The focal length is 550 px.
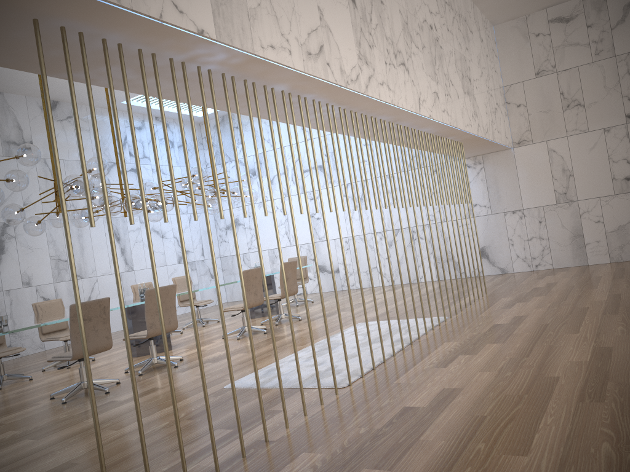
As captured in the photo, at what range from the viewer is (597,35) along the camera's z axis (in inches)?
397

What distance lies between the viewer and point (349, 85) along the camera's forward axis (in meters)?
4.73

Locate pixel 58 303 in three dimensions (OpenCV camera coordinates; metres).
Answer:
(-3.96, 1.05, 8.43)

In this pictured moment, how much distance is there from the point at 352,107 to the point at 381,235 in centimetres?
731

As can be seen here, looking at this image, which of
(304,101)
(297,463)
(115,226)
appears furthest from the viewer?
(115,226)

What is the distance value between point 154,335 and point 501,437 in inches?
182

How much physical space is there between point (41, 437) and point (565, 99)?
10.1 metres

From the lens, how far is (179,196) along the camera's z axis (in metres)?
14.0

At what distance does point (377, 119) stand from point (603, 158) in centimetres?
614

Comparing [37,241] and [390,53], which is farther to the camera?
[37,241]

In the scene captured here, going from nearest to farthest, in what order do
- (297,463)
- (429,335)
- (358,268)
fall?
(297,463)
(358,268)
(429,335)

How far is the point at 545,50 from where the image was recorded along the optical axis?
10535 mm

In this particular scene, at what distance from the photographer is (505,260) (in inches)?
440

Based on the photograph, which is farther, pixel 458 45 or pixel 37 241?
pixel 37 241

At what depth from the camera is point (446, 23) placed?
310 inches

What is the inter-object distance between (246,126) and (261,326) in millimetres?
6840

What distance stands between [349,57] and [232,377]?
9.70 feet

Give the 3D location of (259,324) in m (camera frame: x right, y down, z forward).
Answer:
(-0.94, 1.51, 9.28)

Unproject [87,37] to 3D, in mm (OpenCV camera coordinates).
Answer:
(-1215, -1063, 2915)

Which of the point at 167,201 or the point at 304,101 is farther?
the point at 167,201

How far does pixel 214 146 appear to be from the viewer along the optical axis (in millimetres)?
14874

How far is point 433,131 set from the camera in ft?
24.7

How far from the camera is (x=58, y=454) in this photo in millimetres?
3947
